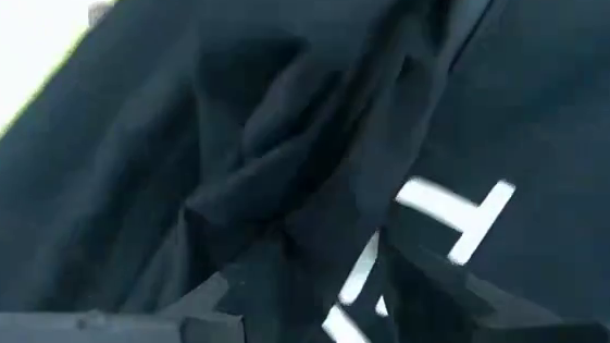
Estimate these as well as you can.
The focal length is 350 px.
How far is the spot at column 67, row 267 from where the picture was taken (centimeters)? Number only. 12.4
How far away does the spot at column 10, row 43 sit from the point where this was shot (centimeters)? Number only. 17.5
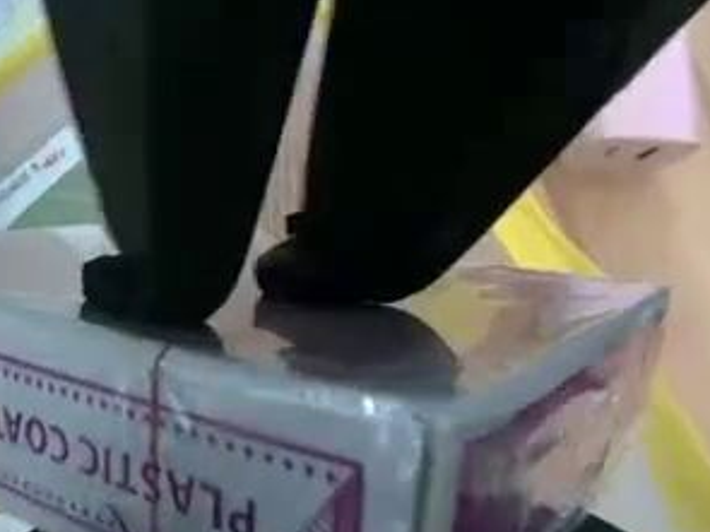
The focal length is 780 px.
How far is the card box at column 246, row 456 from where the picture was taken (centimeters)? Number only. 4.9
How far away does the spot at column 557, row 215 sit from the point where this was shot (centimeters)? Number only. 29.3
